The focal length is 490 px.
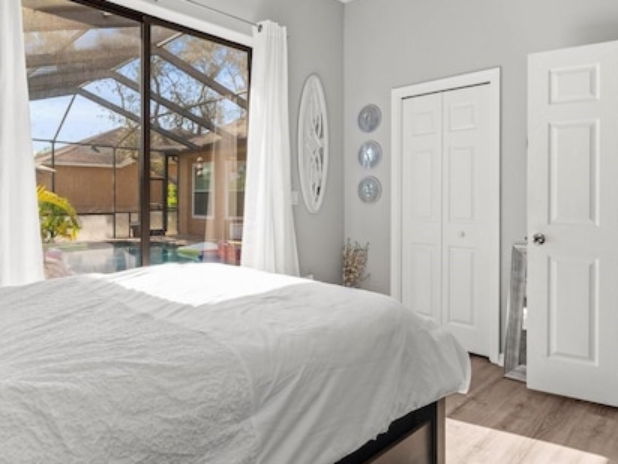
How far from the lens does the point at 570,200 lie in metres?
2.87

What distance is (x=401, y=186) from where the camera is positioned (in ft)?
13.2

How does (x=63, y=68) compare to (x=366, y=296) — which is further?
(x=63, y=68)

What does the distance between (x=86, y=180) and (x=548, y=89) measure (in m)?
2.79

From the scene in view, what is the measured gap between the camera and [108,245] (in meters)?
2.95

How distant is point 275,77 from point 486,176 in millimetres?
1697

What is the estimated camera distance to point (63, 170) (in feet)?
8.92

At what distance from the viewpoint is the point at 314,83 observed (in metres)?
4.07

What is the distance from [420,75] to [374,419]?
308 centimetres

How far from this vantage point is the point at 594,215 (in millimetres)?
2796

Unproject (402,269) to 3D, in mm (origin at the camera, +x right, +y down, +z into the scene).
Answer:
(779, 309, 4073)

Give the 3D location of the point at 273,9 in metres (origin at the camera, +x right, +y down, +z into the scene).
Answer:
(-0.27, -1.71, 3.69)

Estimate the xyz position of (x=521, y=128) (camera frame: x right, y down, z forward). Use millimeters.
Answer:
(1442, -707, 3319)

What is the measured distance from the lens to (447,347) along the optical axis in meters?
1.80

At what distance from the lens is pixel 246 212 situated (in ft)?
11.6

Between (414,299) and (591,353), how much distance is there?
1.41 meters

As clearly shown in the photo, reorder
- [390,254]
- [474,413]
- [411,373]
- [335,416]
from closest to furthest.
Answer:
[335,416]
[411,373]
[474,413]
[390,254]

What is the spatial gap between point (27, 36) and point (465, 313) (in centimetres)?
335

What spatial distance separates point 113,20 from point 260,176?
53.3 inches

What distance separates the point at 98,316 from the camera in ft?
4.90

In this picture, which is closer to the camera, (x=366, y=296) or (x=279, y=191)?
(x=366, y=296)

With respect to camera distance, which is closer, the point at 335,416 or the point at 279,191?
the point at 335,416

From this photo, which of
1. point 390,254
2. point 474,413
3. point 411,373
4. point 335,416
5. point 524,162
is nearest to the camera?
point 335,416
